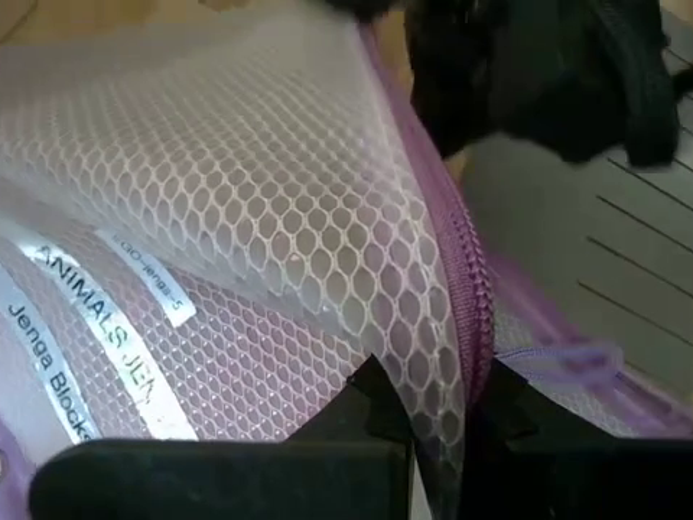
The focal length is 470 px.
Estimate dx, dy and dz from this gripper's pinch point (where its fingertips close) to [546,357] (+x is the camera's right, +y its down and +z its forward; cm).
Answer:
(9.5, 3.4, 14.6)

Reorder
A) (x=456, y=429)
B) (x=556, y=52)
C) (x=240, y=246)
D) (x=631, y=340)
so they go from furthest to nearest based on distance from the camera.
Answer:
(x=631, y=340)
(x=556, y=52)
(x=240, y=246)
(x=456, y=429)

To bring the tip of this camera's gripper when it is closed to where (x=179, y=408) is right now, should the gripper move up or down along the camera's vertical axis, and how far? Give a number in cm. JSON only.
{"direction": "down", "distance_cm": 3.5}

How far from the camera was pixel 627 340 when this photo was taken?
0.275 metres

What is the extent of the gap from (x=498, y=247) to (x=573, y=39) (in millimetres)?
148

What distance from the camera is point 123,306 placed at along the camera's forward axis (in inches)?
7.05

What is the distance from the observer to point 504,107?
6.05 inches

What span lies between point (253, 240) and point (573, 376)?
22.4 cm

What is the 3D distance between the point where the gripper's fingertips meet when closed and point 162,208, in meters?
0.074

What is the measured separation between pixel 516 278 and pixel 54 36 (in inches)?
10.78

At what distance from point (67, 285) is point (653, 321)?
12.54 inches

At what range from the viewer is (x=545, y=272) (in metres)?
0.273

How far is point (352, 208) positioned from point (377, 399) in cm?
4.2

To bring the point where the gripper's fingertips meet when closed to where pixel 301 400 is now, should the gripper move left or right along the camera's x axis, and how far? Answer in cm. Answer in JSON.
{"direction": "left", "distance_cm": 3.3}

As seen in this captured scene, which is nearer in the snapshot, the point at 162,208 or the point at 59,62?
the point at 162,208

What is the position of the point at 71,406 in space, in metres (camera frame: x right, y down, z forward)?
(-0.106, 0.057, 0.185)

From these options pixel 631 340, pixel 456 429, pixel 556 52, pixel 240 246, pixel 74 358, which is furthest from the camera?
pixel 631 340

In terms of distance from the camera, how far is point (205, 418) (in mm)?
175

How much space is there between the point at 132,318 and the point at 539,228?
226mm

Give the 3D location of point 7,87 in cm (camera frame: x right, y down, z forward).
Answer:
(-14.9, -7.6, 21.6)

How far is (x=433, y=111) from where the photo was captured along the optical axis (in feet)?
0.701

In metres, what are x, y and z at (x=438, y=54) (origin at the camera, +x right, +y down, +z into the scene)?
(0.038, -0.086, 0.194)

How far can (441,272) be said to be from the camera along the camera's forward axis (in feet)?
0.266

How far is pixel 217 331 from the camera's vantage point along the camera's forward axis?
0.563 feet

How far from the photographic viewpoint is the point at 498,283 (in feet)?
0.856

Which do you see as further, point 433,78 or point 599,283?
point 599,283

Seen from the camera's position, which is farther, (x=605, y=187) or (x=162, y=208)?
(x=605, y=187)
